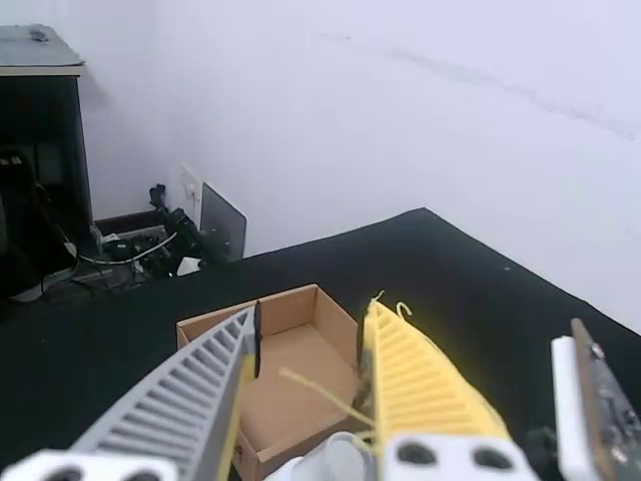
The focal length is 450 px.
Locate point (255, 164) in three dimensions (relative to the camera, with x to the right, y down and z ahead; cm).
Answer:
(-15.5, -21.2, 139.4)

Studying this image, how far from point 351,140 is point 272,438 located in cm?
75.0

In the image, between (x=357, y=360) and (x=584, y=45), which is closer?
(x=357, y=360)

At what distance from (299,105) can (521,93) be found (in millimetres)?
572

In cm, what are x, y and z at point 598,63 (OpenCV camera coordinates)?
(39.5, -23.1, 61.8)

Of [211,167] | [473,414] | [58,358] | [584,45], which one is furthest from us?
[211,167]

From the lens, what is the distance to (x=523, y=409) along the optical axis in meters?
0.477

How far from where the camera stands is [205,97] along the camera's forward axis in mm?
1544

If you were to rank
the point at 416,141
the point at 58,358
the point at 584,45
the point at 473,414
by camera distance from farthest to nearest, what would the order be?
the point at 416,141 → the point at 584,45 → the point at 58,358 → the point at 473,414

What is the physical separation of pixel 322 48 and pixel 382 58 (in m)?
0.186

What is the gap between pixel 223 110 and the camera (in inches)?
57.85

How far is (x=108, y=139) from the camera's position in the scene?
6.002 ft

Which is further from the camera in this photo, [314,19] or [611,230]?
[314,19]

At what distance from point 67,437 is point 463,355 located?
41.9 cm

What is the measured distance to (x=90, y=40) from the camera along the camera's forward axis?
1626mm

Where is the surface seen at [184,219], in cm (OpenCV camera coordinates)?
(-50.2, -5.9, 188.3)

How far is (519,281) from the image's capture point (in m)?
0.712

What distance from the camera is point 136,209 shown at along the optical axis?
2.034 m

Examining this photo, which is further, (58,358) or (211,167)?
(211,167)

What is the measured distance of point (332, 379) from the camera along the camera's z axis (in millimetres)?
474

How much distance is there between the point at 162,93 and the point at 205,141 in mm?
373

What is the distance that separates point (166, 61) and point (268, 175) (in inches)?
28.76

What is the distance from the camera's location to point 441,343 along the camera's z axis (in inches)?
21.88
